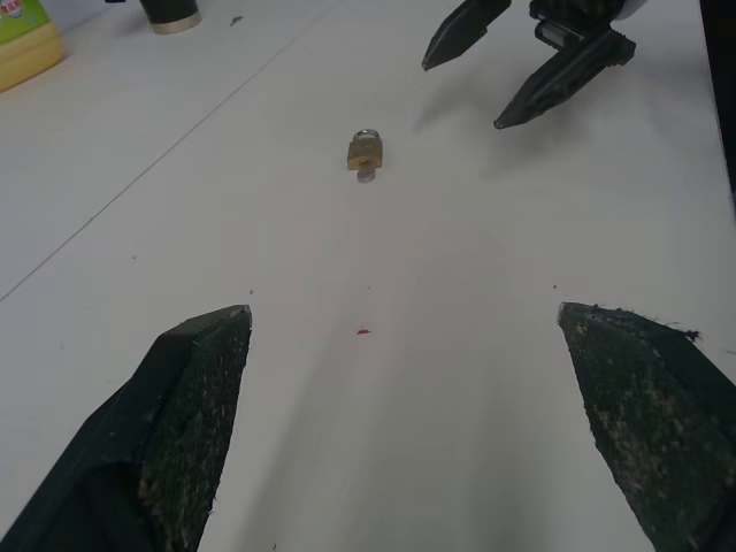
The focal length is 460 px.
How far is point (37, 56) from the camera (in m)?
0.523
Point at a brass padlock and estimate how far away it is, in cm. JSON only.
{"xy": [366, 146], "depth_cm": 30.9}
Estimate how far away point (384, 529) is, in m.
0.159
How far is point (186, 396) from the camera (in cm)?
6.8
